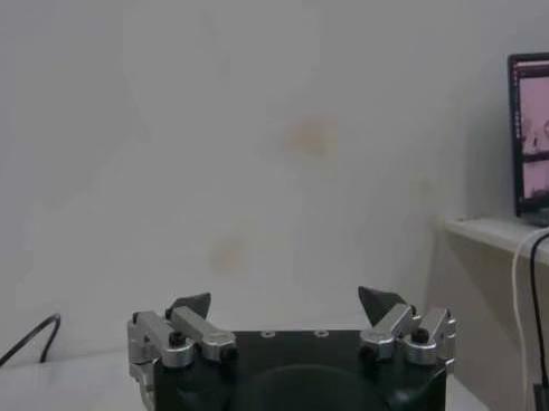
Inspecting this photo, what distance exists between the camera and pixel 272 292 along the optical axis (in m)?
0.645

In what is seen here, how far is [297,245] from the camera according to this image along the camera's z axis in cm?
64.1

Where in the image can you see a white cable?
[517,314]

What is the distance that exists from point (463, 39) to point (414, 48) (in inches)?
3.61

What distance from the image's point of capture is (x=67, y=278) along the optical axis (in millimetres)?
586

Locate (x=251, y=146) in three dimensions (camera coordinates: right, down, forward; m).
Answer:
(-0.038, -0.095, 0.602)

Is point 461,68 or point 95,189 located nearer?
point 95,189

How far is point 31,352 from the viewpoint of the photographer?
23.25 inches

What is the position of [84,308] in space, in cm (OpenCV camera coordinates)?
(-31.4, 17.1, 59.7)

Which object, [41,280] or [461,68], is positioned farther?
[461,68]

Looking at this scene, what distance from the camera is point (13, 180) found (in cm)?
55.1

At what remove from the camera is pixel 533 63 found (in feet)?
1.889

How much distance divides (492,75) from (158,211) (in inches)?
24.49

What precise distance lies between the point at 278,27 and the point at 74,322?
0.581 meters

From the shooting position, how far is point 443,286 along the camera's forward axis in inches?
27.48

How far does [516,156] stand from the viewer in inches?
22.74

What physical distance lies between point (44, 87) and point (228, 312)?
1.495ft

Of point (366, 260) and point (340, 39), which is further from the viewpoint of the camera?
point (366, 260)
